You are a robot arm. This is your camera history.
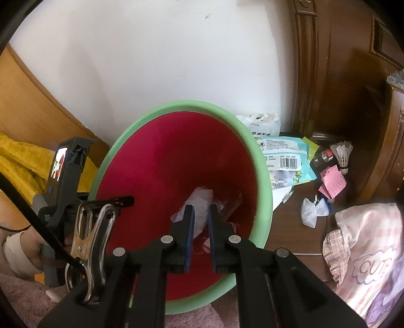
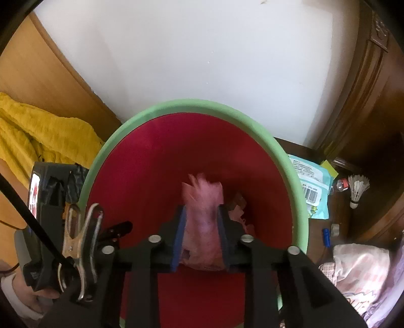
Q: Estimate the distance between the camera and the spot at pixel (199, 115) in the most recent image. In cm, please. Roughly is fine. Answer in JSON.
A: {"value_cm": 15}
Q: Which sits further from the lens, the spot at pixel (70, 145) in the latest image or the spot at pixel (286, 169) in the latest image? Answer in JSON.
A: {"value": "spot at pixel (70, 145) in the latest image"}
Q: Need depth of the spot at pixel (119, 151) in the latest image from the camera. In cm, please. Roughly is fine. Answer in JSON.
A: {"value_cm": 17}
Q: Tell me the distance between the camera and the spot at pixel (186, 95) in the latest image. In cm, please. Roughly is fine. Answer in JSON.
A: {"value_cm": 40}
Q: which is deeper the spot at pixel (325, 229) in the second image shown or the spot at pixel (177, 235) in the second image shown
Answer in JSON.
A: {"value": "spot at pixel (325, 229) in the second image shown"}
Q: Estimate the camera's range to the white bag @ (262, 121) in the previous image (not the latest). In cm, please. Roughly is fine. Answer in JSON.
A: {"value_cm": 35}
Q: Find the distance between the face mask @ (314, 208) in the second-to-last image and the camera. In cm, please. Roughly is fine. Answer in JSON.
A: {"value_cm": 28}
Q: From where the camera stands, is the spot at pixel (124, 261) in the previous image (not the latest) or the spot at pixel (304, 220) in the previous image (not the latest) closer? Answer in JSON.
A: {"value": "spot at pixel (124, 261) in the previous image (not the latest)"}
